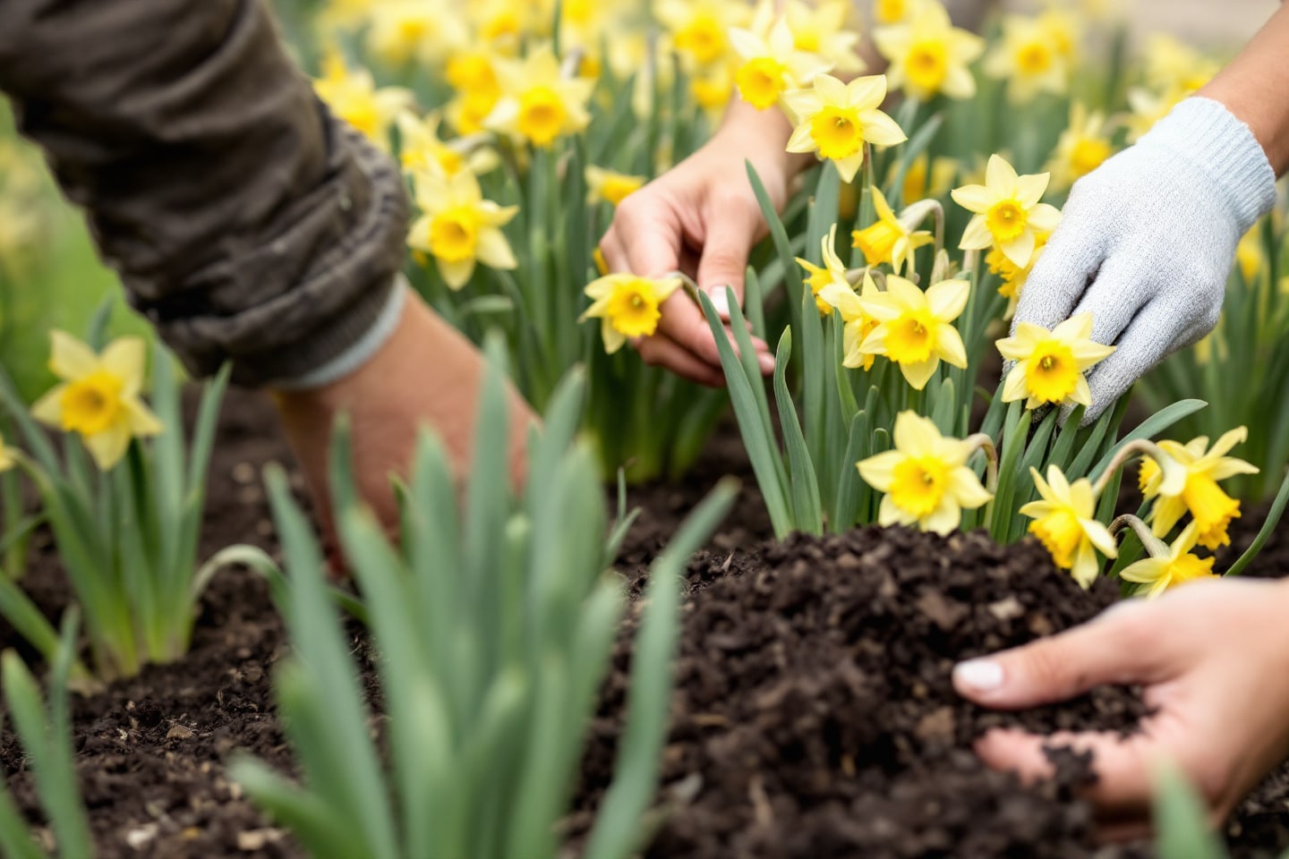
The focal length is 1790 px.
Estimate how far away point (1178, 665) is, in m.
0.68
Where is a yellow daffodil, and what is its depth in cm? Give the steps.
Pixel: (98, 395)
Endpoints: (62, 331), (123, 455)
Size in pixels = √((123 - 62)² + (455 - 331)²) = 138 px
Real size ≈ 6.8 cm
Depth = focal length × real size / size in pixels = 1790 × 6.8 / 138 = 88.2 cm
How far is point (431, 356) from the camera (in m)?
0.96
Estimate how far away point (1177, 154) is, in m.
0.83
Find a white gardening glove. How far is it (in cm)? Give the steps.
Pixel: (1153, 242)
Endpoints: (1088, 418), (1235, 119)
Size in pixels = √((1235 - 1088)² + (418 - 119)²) = 333 px
Real size ≈ 15.2 cm
Depth = focal length × real size / size in pixels = 1790 × 15.2 / 333 = 81.7 cm
